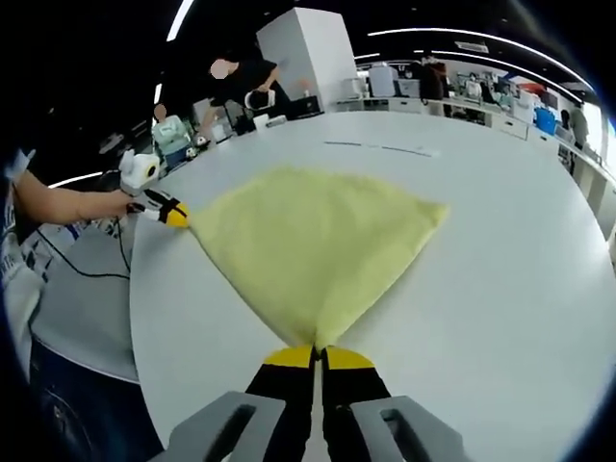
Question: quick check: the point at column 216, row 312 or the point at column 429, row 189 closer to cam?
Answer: The point at column 216, row 312

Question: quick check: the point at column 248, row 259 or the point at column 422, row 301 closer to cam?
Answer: The point at column 422, row 301

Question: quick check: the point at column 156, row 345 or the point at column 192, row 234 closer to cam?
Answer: The point at column 156, row 345

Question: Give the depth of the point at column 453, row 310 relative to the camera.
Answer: Approx. 11.7 cm

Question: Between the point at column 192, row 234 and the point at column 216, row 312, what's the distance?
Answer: Approx. 19.0 cm

